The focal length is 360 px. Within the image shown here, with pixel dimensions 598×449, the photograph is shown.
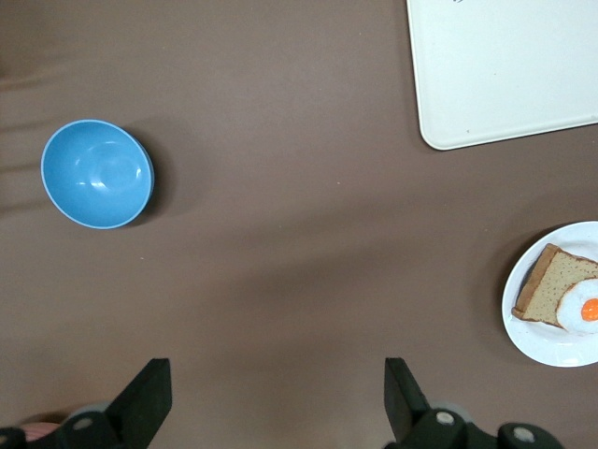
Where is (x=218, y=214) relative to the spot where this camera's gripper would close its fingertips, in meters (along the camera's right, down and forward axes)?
(-0.107, -0.082, 0.344)

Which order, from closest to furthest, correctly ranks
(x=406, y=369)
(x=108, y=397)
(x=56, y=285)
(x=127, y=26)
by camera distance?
(x=406, y=369) < (x=127, y=26) < (x=56, y=285) < (x=108, y=397)

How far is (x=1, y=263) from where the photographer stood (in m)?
0.521

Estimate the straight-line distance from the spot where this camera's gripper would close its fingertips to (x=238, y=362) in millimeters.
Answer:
429

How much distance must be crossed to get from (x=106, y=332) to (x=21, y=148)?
0.285m

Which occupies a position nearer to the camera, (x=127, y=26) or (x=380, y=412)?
(x=127, y=26)

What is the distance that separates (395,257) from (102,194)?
418mm

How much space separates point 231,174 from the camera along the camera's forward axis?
496 millimetres

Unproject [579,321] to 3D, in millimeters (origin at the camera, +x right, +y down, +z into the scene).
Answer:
(395, 132, 510)

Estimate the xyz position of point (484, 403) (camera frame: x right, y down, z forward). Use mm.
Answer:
(295, 282, 579)

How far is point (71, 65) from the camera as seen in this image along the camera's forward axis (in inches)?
18.25

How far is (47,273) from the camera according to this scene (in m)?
0.525

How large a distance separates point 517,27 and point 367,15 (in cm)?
19.2

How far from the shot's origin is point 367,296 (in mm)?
537

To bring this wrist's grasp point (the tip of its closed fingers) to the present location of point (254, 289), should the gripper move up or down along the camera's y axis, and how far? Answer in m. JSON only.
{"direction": "down", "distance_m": 0.027}

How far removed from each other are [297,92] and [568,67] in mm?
355

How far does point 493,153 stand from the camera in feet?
1.618

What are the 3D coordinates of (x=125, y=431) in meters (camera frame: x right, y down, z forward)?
(-0.056, 0.064, 0.113)

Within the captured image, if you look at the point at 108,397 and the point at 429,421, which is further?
the point at 108,397

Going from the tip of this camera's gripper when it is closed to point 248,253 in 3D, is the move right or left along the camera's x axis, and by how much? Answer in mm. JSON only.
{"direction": "left", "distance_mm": 67}

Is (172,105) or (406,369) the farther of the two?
(172,105)

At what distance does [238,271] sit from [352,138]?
9.70 inches

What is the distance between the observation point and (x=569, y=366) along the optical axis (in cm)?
54.5

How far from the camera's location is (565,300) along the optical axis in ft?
1.642

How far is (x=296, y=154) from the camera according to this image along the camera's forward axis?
0.491 metres

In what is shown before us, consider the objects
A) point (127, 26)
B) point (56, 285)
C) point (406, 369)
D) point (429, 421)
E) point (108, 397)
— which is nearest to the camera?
point (429, 421)

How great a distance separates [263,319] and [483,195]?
36.4 cm
